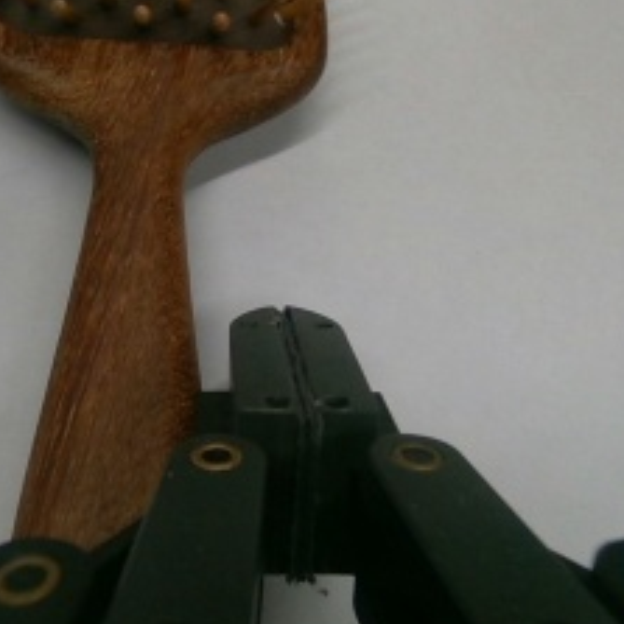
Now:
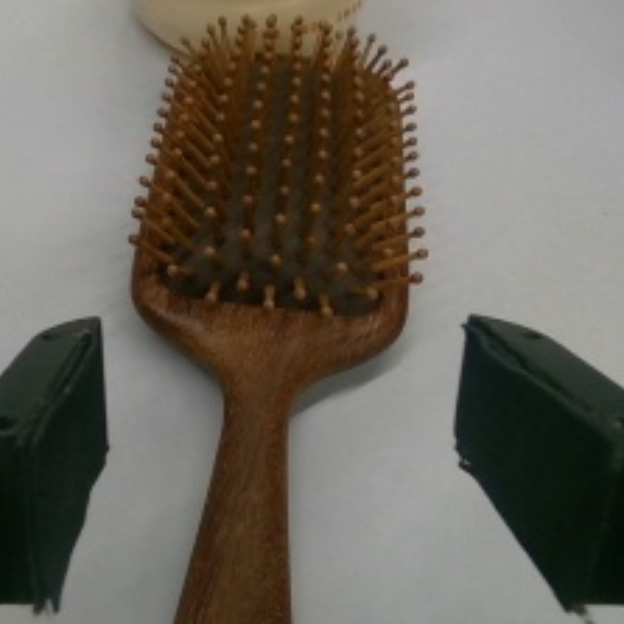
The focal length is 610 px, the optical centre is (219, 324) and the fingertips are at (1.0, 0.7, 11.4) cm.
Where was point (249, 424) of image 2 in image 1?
[128, 177]
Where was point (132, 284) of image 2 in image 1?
out of view
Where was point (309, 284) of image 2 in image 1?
[198, 3]
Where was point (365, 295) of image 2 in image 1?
[271, 20]
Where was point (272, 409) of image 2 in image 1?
[159, 159]
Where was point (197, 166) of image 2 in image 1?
out of view
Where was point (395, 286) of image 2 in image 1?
[309, 4]
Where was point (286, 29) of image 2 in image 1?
out of view
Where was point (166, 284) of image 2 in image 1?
[1, 17]
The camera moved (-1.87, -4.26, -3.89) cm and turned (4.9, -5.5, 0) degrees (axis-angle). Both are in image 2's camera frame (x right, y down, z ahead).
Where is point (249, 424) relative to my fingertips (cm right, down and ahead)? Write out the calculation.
In image 1: (128, 177)
Lens distortion: small
Without the rotation = (128, 177) rotated by (-4.9, 5.5, 0) degrees = (188, 232)
Parallax in y = 232 - 424 = -192 px
Pixels from centre = 232 - 324 = -92 px
Depth = (focal length * move down - pixels from centre * move ahead) / parallax = (610 * (-4.26) - (-92) * (-3.89)) / (-192) = (-2598.6 - 357.88) / (-192) = -2956.48 / (-192) = 15.4 cm
Right of the camera = (x - centre x) * depth / focal length = (249 - 219) * 15.4 / 610 = 0.8 cm
Down from the camera = (y - centre y) * depth / focal length = (424 - 324) * 15.4 / 610 = 2.5 cm
From the fingertips = (right, down, depth) - fingertips = (0.8, 2.5, 15.4) - (1.0, 0.7, 11.4) = (-0.2, 1.8, 4.0) cm
If I closed now, would that point be between the fingertips? no
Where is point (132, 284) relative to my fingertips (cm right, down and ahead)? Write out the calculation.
In image 1: out of view, so can't triangulate
Depth by eye ≈ 17.7 cm
Right of the camera = (x - centre x) * depth / focal length = (132 - 219) * 17.7 / 610 = -2.5 cm
Down from the camera = (y - centre y) * depth / focal length = (284 - 324) * 17.7 / 610 = -1.2 cm
From the fingertips = (right, down, depth) - fingertips = (-2.5, -1.2, 17.7) - (1.0, 0.7, 11.4) = (-3.5, -1.9, 6.3) cm
If I closed now, would that point be between the fingertips? no
